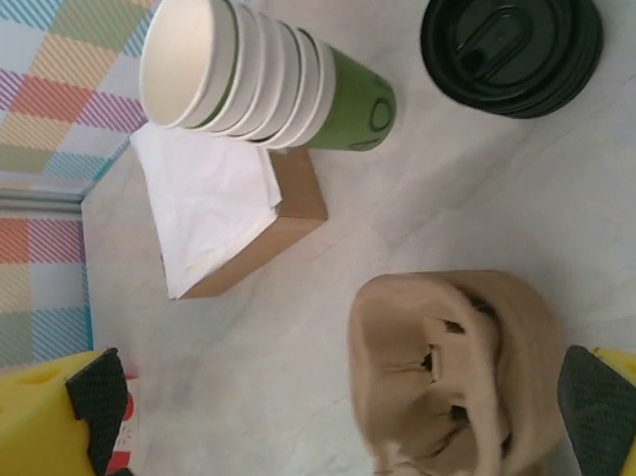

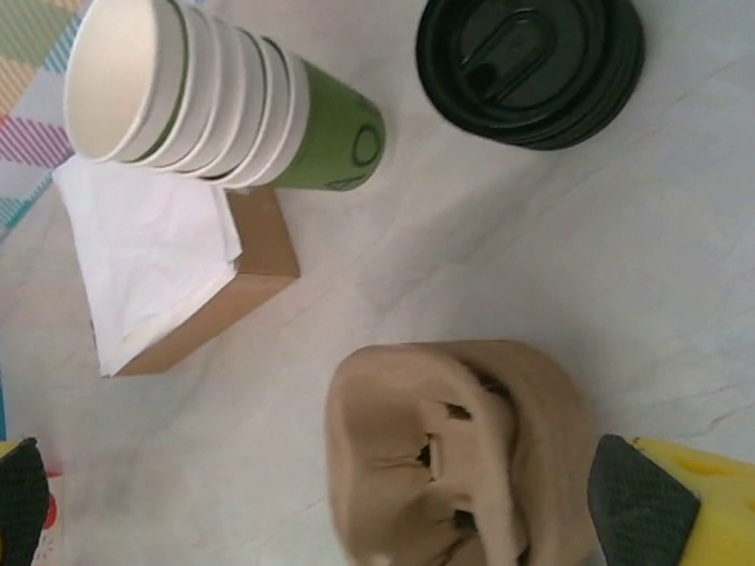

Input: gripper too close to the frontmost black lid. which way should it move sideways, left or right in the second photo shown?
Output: left
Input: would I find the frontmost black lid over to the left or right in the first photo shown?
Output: right
